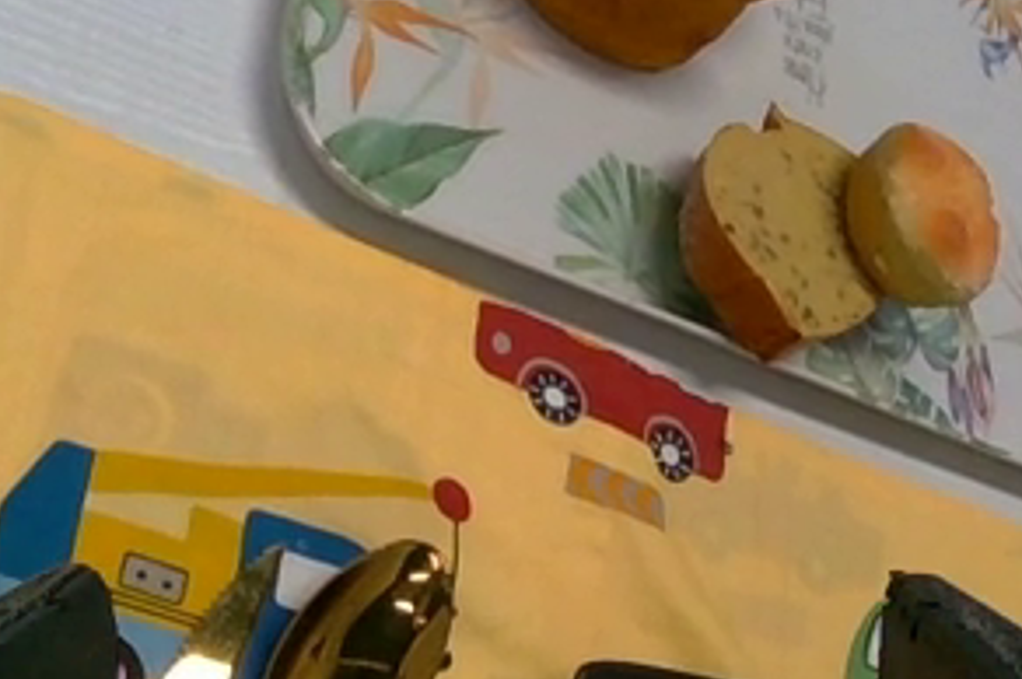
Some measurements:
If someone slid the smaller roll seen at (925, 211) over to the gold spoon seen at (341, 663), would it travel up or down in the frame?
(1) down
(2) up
1
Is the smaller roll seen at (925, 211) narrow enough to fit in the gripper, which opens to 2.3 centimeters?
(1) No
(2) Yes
1
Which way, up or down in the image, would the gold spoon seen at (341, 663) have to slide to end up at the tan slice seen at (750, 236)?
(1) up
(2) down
1
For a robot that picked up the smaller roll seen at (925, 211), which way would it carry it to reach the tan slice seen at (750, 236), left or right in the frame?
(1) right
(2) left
2
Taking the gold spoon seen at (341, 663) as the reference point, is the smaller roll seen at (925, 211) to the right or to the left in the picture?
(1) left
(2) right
2
